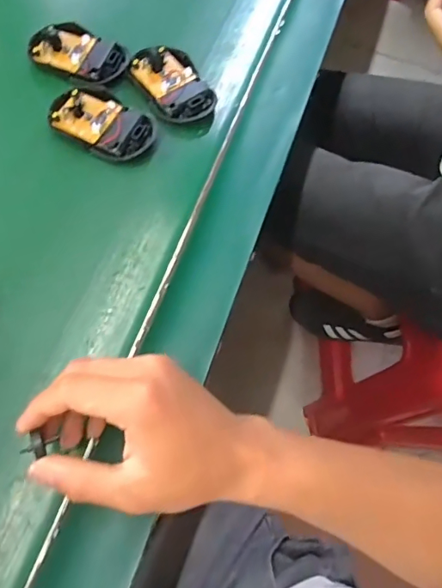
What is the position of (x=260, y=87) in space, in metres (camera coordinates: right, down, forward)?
(0.038, -0.198, 0.442)

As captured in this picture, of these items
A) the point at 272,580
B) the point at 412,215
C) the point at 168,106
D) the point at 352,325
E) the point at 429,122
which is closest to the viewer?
the point at 168,106

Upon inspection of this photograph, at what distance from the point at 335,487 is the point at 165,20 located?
1.674 ft

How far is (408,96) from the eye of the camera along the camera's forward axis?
675mm

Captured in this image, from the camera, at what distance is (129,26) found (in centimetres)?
52.9

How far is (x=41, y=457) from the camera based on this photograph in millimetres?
280

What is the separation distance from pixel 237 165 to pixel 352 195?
0.211 metres

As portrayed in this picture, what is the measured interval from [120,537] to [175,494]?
63 mm

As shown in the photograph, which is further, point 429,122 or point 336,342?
point 336,342

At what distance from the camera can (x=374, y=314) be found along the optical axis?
82.6cm

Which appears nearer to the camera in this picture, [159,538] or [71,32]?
[71,32]

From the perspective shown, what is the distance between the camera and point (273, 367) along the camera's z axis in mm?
1084

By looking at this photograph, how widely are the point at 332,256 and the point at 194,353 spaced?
313 mm

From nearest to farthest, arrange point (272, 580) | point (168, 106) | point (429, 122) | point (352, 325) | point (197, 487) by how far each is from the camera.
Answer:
point (197, 487) → point (168, 106) → point (272, 580) → point (429, 122) → point (352, 325)

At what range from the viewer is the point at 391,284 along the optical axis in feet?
1.992

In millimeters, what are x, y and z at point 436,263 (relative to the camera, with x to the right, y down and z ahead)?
(242, -39, 567)

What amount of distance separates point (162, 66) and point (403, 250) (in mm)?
343

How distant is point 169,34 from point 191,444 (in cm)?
47.8

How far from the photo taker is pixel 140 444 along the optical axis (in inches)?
10.58

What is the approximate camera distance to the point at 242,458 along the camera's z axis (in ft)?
0.948

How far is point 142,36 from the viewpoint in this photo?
538 mm

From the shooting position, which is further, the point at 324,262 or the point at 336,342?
the point at 336,342

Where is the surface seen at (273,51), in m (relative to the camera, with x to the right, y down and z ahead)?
(0.053, -0.244, 0.460)
